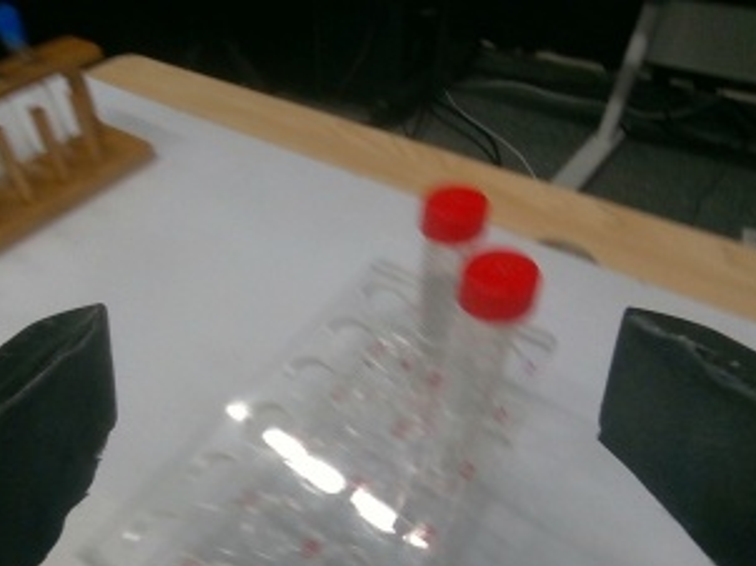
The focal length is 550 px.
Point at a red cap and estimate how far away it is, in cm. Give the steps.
Location: (499, 279)
Endpoints: (465, 276), (535, 294)
Apparent span = √((535 - 465)² + (294 - 276)²) = 72 px
Physical span ≈ 1.8 cm
Depth = focal length · physical span / apparent span = 550 · 1.8 / 72 = 13.8 cm
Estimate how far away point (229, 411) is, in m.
0.27
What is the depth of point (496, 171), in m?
0.44
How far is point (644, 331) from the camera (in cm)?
8.0
